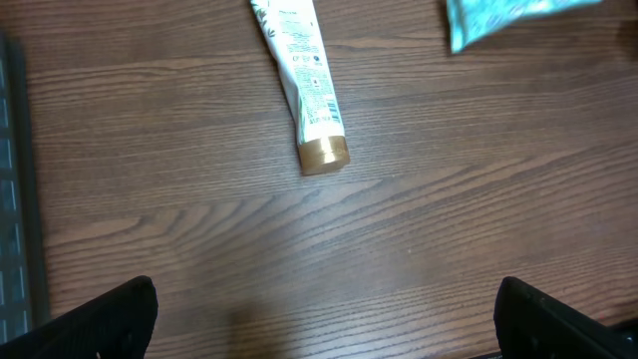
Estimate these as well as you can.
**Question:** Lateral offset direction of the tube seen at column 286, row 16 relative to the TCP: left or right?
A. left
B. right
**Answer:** A.

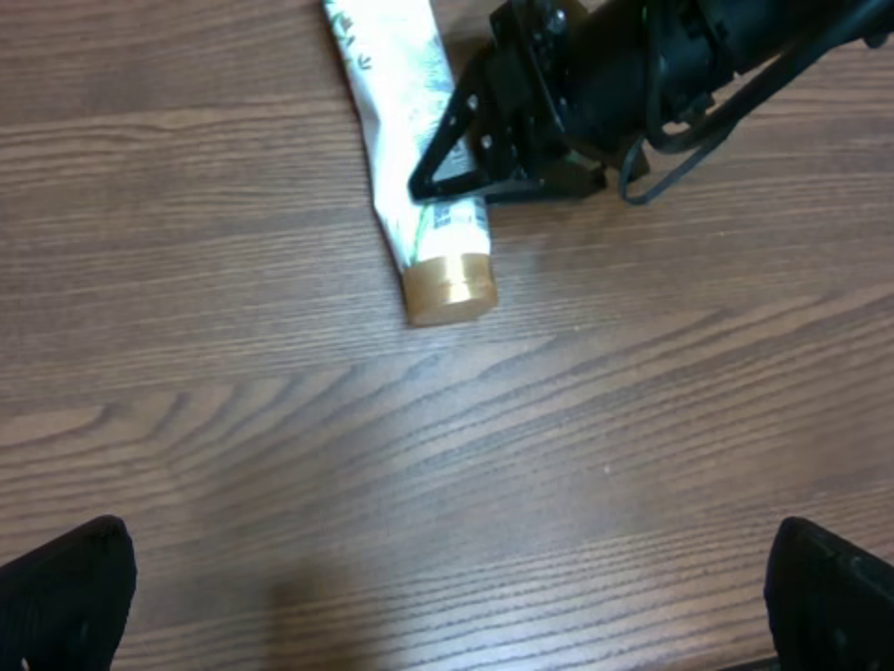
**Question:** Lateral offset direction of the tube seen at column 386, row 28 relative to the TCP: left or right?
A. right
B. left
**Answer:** B.

